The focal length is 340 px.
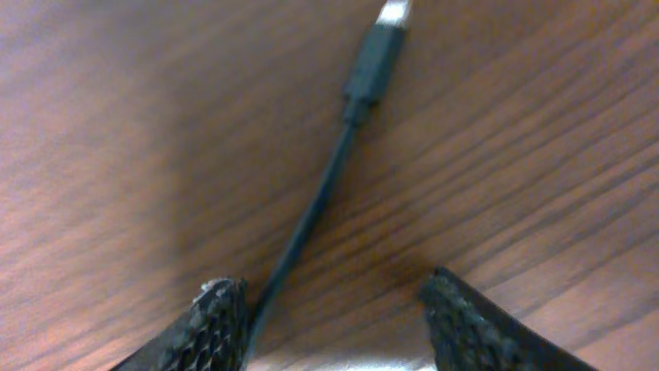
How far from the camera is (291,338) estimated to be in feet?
0.343

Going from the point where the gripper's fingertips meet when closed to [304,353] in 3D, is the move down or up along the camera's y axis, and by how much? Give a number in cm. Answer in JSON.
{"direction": "down", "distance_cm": 1.8}

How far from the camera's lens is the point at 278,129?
0.350 feet

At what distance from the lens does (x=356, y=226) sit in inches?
4.13

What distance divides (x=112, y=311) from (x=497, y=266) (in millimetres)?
123

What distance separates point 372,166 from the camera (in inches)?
4.14

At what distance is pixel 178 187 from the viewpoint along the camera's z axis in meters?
0.108

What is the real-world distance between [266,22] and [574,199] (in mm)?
112

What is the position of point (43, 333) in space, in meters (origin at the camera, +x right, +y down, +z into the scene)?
(-0.092, 0.049, 0.108)

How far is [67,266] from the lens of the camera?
0.108m

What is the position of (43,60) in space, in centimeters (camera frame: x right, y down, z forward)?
(-9.5, -4.1, 11.1)

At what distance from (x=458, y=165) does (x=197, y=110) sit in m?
0.085

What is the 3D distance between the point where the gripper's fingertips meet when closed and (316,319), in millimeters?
13

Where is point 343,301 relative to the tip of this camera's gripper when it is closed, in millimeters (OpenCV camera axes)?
(6, 2, 10)

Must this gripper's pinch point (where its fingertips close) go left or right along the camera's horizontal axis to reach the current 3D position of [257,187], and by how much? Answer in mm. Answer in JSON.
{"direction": "left", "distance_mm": 22}

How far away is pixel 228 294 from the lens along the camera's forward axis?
9.2 centimetres

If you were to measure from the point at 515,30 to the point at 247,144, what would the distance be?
9.2cm

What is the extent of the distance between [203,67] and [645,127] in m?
0.140

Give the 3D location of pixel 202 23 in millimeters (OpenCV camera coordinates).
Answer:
(-41, -53, 109)

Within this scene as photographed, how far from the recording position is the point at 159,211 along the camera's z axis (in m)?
0.108

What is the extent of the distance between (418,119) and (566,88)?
0.047 m

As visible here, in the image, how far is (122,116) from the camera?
0.358 feet
